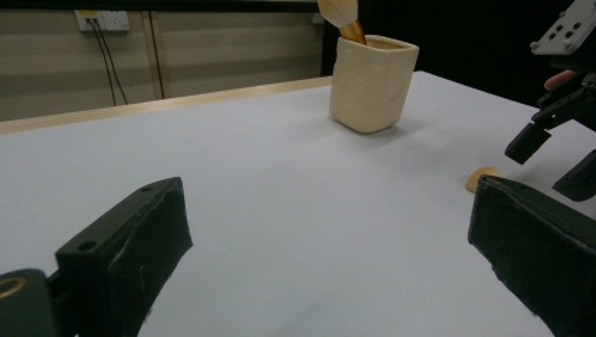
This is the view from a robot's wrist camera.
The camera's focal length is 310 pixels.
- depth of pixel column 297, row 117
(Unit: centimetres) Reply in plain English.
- Pixel column 297, row 117 has a depth from the camera of 43.5cm.
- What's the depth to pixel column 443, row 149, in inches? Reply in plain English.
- The distance between the lens and pixel column 443, row 149 is 15.3in.
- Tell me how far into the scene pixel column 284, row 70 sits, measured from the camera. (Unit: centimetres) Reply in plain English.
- In this image, the depth of pixel column 284, row 70 is roughly 180.7cm.
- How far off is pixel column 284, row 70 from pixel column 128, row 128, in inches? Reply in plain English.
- The distance from pixel column 128, row 128 to pixel column 284, row 70 is 60.6in.
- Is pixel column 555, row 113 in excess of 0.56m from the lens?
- no
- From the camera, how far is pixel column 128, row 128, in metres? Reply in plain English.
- Pixel column 128, row 128 appears at a camera distance of 0.367m.
